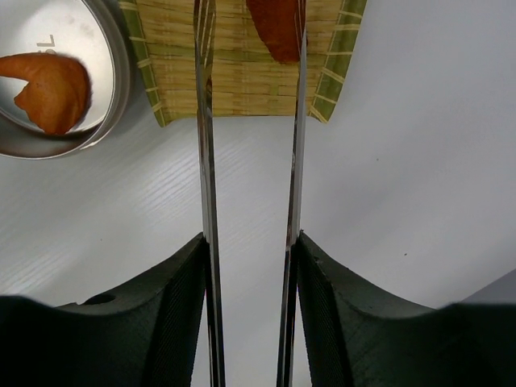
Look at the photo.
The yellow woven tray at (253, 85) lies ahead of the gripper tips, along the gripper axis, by 5.0 inches.
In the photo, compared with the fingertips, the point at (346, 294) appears lower.
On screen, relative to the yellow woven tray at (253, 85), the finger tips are lower.
